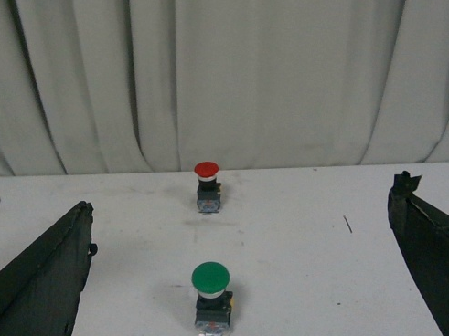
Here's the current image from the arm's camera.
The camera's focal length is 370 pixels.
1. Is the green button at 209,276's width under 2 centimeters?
No
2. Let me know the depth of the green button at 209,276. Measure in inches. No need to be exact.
14 inches
